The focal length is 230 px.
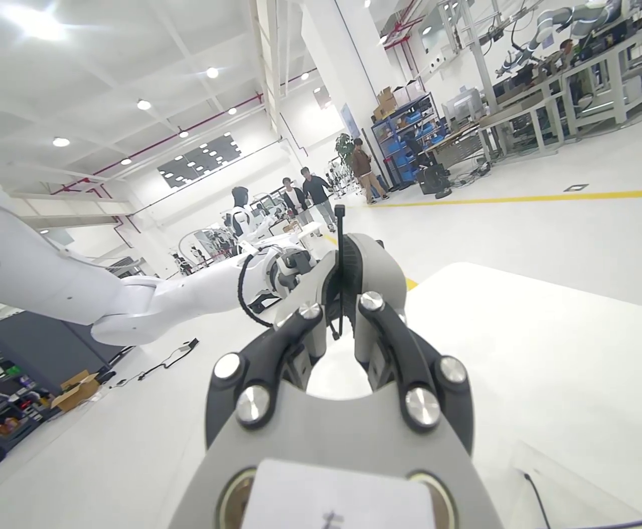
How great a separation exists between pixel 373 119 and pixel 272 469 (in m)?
5.379

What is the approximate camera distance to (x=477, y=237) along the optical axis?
2012mm

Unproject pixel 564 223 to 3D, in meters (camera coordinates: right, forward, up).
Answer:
(1.641, 1.637, 0.180)

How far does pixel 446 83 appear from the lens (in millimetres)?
4490

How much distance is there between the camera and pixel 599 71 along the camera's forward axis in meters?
2.597

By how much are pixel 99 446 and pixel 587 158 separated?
5449 mm

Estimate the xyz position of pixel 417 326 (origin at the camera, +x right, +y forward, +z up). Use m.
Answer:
(0.176, 0.508, -0.181)

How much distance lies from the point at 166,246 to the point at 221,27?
535.4 centimetres

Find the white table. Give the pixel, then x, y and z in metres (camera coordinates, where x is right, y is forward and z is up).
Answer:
(502, 326), at (0.304, 0.418, -0.148)

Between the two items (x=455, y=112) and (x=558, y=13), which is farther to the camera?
(x=455, y=112)

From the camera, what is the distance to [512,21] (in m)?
3.079

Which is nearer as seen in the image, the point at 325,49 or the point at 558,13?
the point at 558,13

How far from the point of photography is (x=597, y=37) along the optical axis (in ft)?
7.811

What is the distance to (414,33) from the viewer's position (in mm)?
5757

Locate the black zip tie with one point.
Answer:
[341,271]

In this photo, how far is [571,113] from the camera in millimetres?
2743

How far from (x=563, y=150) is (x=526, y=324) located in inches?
143.03

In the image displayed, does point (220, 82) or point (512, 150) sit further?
point (220, 82)

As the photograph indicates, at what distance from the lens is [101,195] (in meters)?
6.102
